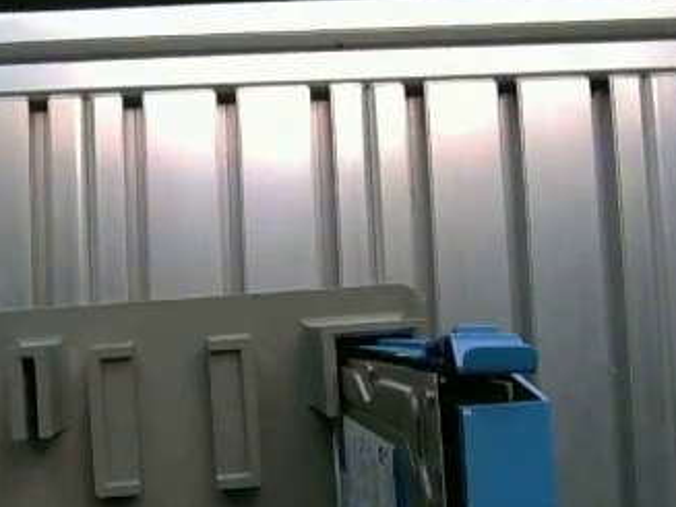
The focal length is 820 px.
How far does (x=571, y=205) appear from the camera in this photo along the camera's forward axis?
36.3cm

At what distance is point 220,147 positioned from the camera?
0.34m

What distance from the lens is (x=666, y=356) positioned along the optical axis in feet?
1.19

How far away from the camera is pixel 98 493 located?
11.98 inches

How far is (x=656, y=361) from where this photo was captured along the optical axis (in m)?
0.36

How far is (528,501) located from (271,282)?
6.78 inches

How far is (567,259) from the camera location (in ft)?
1.18

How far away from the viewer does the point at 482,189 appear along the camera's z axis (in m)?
0.36

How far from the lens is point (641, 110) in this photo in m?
0.37

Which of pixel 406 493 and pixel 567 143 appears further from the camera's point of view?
pixel 567 143

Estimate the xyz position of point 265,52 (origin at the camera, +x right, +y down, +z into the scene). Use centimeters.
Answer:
(-3.2, -8.6, 35.2)

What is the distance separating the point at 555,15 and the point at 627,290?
0.395 ft

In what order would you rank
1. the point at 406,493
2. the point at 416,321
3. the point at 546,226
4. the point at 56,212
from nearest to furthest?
the point at 406,493
the point at 416,321
the point at 56,212
the point at 546,226

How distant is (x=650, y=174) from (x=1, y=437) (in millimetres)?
294

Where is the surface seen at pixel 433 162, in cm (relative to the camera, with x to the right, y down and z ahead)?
(3.9, -3.8, 35.5)

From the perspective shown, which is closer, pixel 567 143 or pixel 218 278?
pixel 218 278

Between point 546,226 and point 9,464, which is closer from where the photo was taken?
point 9,464

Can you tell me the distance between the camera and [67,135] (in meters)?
0.33

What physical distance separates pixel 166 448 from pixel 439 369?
0.16m

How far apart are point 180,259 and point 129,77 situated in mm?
80

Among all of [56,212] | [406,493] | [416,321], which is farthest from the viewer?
[56,212]

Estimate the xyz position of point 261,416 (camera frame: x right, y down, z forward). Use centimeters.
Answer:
(-3.1, 6.6, 32.7)

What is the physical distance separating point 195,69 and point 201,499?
178 millimetres
